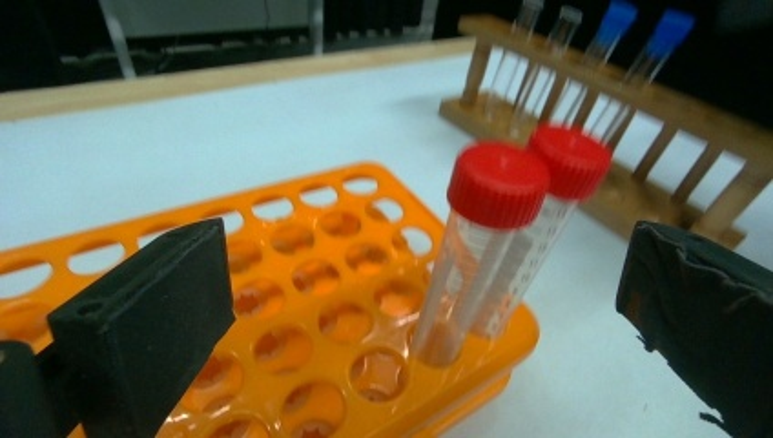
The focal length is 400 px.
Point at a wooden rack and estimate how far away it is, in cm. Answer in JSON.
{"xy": [631, 199], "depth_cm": 27.8}
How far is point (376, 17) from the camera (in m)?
2.321
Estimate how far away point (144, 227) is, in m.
0.158
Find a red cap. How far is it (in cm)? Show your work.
Position in the image: (500, 177)
Opposite edges: (455, 169), (542, 202)
Size in pixels = √((542 − 455)² + (202 − 169)²) = 93 px
Real size ≈ 2.0 cm
Depth = focal length × real size ÷ size in pixels = 400 × 2.0 ÷ 93 = 8.6 cm
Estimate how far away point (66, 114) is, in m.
0.329
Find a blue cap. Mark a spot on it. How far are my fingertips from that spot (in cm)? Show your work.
Where the fingertips would meet: at (420, 246), depth ≈ 11.4 cm
Blue cap: at (675, 26), depth ≈ 21.9 cm
Forward = object depth − fingertip depth = 21.9 − 11.4 = 10.5 cm
Right of the fingertips ≈ 15.1 cm
Down from the fingertips ≈ -11.5 cm
Distance = √(forward² + right² + down²) = √(10.5² + 15.1² + (-11.5)²) = 21.7 cm
